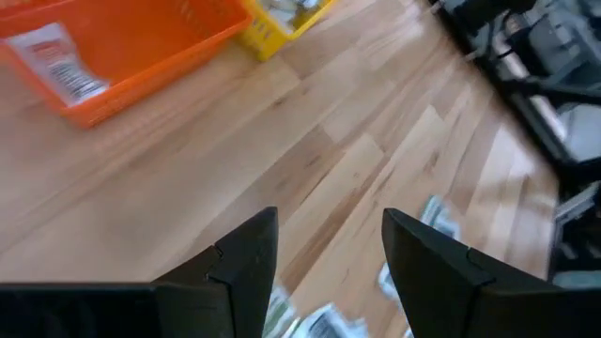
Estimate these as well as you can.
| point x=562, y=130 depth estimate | 0.620m |
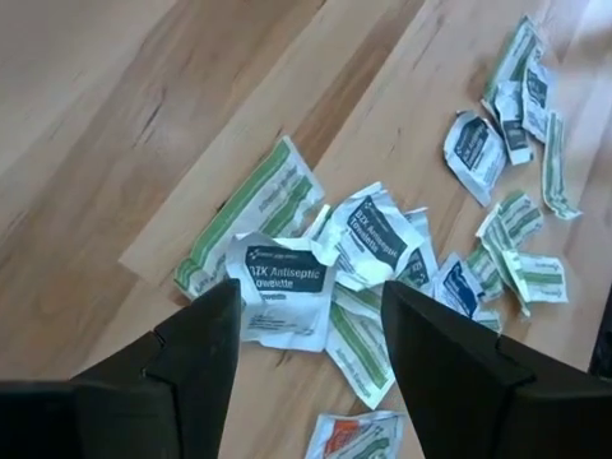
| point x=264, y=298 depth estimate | 0.164m |
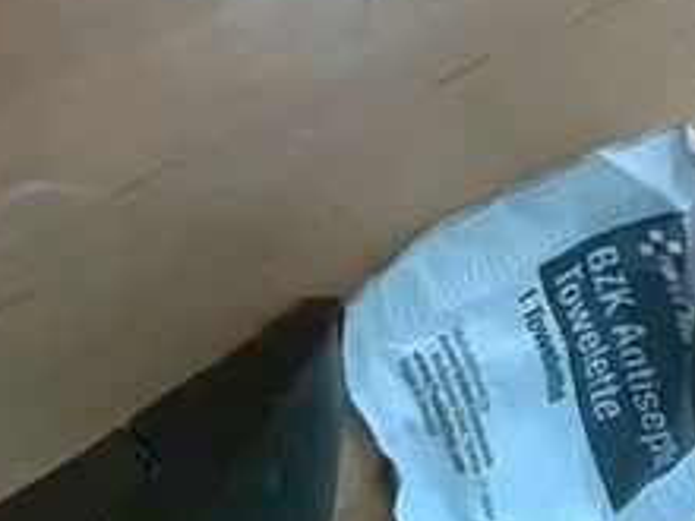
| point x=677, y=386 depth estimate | 0.117m |
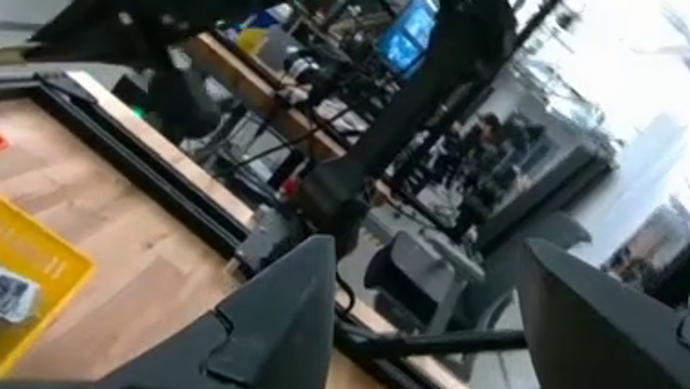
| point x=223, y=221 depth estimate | 0.761m |
